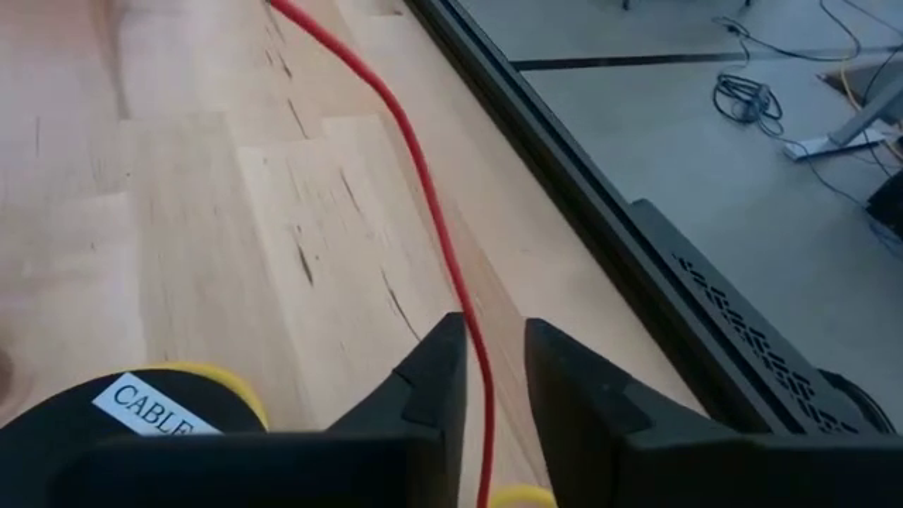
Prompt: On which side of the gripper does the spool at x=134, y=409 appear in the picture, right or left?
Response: left

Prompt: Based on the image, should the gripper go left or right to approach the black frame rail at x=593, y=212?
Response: right

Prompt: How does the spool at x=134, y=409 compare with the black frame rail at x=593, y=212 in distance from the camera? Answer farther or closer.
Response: closer

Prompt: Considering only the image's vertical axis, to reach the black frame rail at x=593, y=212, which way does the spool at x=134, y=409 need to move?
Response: up

